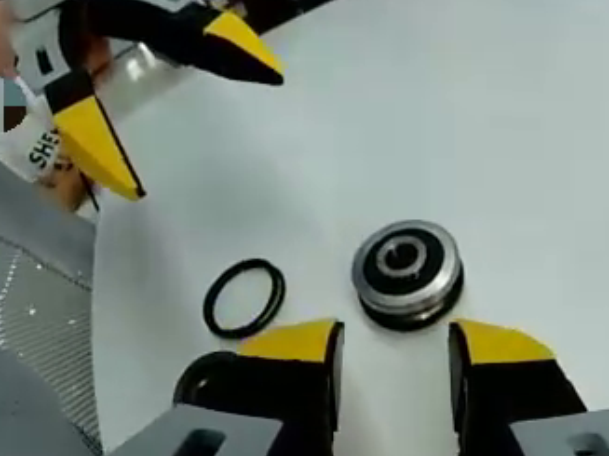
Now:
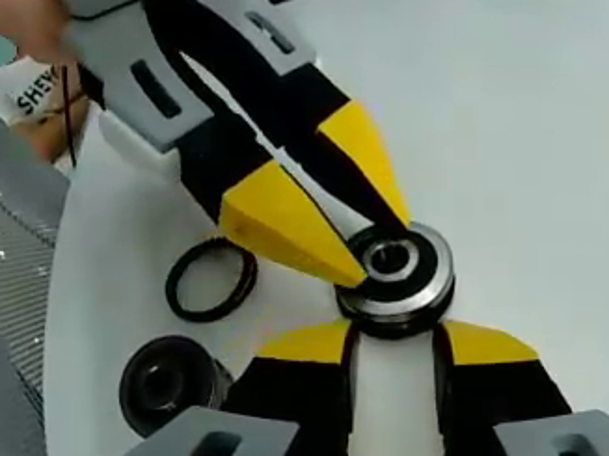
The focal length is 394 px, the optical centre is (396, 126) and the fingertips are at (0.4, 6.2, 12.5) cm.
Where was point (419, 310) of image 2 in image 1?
[428, 301]
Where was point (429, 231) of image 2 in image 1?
[434, 227]
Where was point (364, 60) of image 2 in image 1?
[359, 71]
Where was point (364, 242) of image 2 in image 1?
[377, 242]
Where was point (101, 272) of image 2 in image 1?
[139, 304]
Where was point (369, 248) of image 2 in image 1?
[382, 247]
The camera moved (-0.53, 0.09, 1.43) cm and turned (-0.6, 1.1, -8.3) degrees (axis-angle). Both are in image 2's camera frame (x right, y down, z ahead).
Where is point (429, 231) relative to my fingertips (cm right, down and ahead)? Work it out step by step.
In image 1: (434, 227)
Lens distortion: small
Corrected for the turn = (434, 227) rotated by (0.6, -1.1, 8.3) degrees = (412, 226)
Disparity in x = 412 - 429 = -17 px
Pixels from centre = 412 - 396 = 16 px
Depth = (focal length × move right - pixels from centre × move ahead) / disparity = (394 × (-0.53) - 16 × 1.43) / (-17) = (-208.82 - 22.88) / (-17) = -231.7 / (-17) = 13.6 cm
Right of the camera = (x - centre x) × depth / focal length = (429 - 396) × 13.6 / 394 = 1.1 cm
Down from the camera = (y - centre y) × depth / focal length = (231 - 126) × 13.6 / 394 = 3.6 cm
From the fingertips = (right, down, depth) - fingertips = (1.1, 3.6, 13.6) - (0.4, 6.2, 12.5) = (0.7, -2.6, 1.1) cm
Would the fingertips close on that exact spot? no
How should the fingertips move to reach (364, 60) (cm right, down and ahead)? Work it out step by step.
In image 1: (359, 71)
Lens distortion: small
Corrected for the turn = (359, 71) rotated by (0.6, -1.1, 8.3) degrees = (360, 61)
Disparity in x = 360 - 364 = -4 px, too small to triangulate
Depth by eye ≈ 32.6 cm
Right of the camera = (x - centre x) × depth / focal length = (364 - 396) × 32.6 / 394 = -2.6 cm
Down from the camera = (y - centre y) × depth / focal length = (60 - 126) × 32.6 / 394 = -5.5 cm
From the fingertips = (right, down, depth) - fingertips = (-2.6, -5.5, 32.6) - (0.4, 6.2, 12.5) = (-3.0, -11.7, 20.1) cm
Would the fingertips close on that exact spot? no
